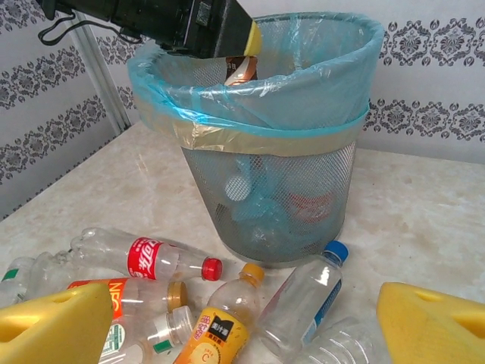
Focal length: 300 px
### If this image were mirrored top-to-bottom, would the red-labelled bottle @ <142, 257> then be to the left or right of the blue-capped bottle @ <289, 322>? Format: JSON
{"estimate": "left"}

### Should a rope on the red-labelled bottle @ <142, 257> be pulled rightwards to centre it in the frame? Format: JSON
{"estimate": "yes"}

